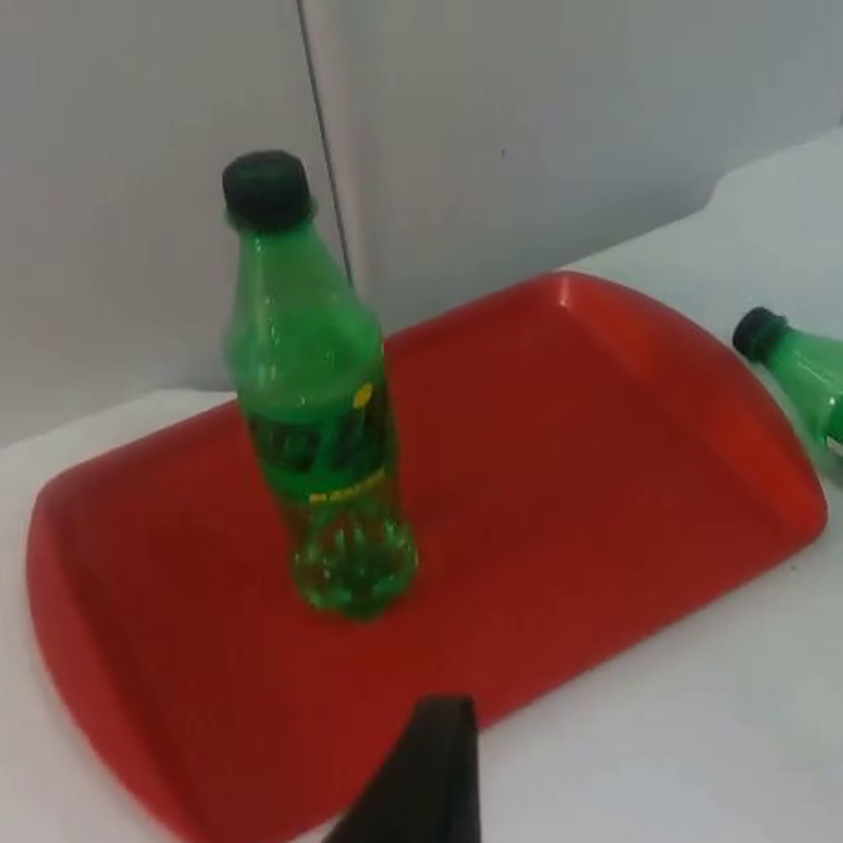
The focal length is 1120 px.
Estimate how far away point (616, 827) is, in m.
0.48
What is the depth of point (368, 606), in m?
0.54
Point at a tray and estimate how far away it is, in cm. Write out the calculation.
Position in the image: (612, 461)
Opposite edges: (71, 716), (725, 345)
Span in the image = √((725 − 71)² + (716 − 345)²) = 752 px
Physical span ≈ 38.7 cm
Distance from the camera = focal length × physical span ÷ span in the image = 1120 × 38.7 ÷ 752 = 57.6 cm
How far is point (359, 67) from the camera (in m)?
0.59
